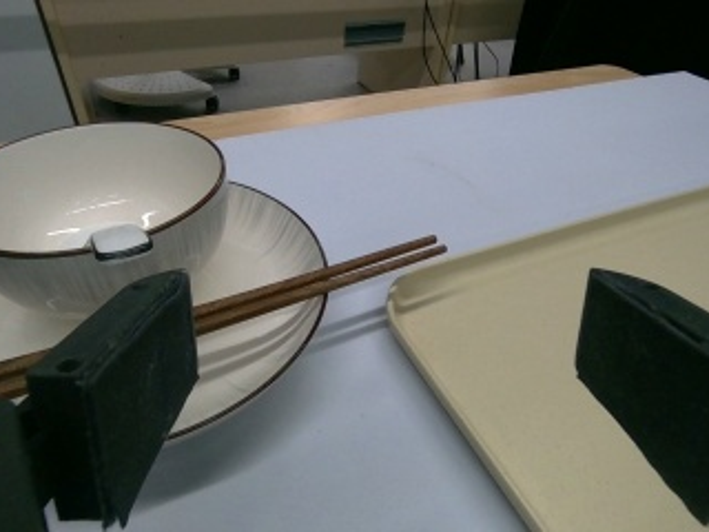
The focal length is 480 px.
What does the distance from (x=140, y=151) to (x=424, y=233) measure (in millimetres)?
176

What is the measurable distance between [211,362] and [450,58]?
66.64 inches

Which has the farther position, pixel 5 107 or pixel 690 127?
pixel 5 107

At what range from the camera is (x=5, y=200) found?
0.707ft

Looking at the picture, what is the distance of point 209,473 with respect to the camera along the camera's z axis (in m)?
0.18

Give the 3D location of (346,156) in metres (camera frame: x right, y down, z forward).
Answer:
(-0.007, -0.089, 0.390)

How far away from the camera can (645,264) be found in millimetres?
304

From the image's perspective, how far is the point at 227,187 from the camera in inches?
8.72

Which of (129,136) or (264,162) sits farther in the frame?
(264,162)

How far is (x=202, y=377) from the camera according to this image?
210 mm

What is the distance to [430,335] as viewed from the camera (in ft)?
0.80

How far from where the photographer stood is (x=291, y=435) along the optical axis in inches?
7.86

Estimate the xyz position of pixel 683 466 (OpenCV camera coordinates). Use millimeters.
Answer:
(50, 30, 74)

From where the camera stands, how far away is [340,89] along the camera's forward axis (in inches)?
77.53

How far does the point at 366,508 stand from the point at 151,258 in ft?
0.41

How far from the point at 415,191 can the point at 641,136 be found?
25.7 cm

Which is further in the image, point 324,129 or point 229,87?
point 229,87

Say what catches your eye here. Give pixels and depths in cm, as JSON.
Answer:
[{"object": "bowl", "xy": [76, 200], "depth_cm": 24.4}, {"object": "spoon handle", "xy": [120, 242], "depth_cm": 14.9}, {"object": "plate", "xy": [255, 253], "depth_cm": 27.2}]
